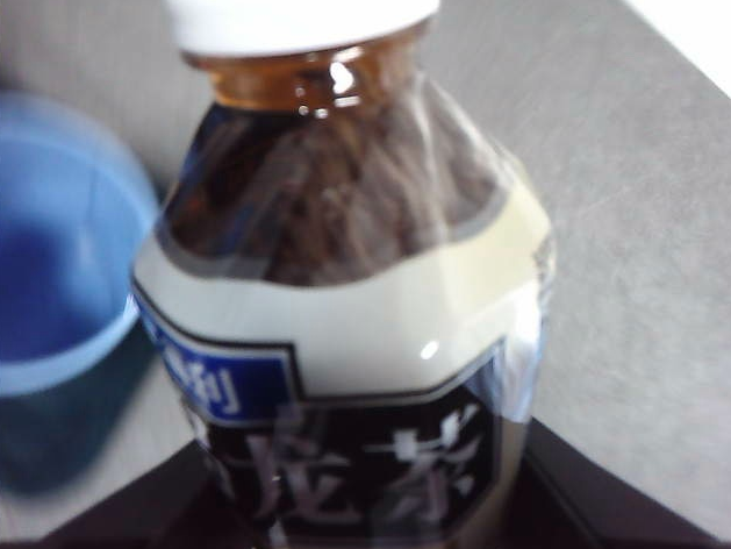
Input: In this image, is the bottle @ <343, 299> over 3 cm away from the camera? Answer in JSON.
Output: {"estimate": true}
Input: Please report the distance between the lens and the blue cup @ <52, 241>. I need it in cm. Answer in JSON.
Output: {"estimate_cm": 23.5}
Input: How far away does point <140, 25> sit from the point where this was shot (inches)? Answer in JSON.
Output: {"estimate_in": 12.4}
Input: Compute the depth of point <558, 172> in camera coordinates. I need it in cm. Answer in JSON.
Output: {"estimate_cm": 45.3}
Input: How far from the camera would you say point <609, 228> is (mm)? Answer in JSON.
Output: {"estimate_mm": 464}
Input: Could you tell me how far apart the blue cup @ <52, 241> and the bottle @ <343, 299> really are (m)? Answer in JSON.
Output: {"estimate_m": 0.224}
